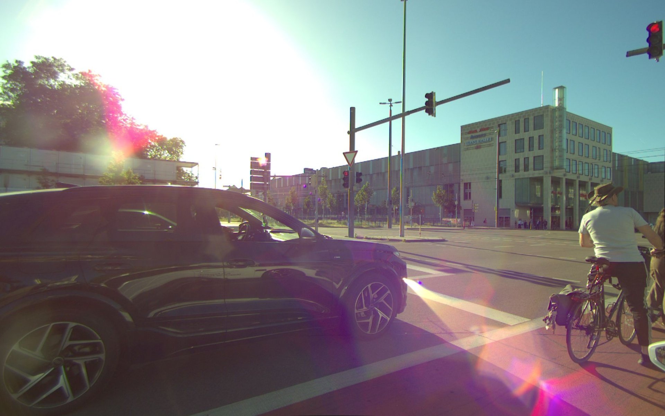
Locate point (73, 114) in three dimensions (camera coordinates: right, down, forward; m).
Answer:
(-34.77, -12.24, 45.43)

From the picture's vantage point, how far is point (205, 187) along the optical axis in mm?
3248

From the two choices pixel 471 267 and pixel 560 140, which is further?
pixel 560 140

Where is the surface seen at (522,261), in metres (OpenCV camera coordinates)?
(5.70, 1.48, 10.35)

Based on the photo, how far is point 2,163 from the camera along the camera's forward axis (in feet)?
120

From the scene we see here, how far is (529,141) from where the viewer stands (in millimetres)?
62622

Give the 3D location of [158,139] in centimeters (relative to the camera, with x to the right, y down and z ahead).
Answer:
(-3304, -1278, 6397)

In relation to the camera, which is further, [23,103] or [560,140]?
[560,140]

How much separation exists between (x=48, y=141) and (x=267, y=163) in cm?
3386

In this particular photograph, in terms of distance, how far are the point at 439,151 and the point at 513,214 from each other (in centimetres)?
2185

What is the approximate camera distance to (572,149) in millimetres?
65375

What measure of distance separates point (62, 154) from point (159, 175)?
10140 mm

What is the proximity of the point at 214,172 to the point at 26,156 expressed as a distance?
1970 cm

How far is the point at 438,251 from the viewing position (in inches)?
490

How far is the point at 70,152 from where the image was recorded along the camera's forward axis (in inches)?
1569

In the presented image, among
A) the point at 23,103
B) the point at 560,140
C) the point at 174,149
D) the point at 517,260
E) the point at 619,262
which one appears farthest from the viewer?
the point at 174,149

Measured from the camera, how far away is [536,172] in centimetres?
6120

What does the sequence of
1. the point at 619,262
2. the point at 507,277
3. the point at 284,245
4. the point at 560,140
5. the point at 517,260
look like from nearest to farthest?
the point at 284,245, the point at 619,262, the point at 507,277, the point at 517,260, the point at 560,140

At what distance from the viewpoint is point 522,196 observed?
63253 mm

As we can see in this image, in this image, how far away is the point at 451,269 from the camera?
28.4 feet

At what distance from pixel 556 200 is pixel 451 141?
77.7ft

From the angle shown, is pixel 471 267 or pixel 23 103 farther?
pixel 23 103

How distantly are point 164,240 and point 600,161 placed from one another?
90.5m
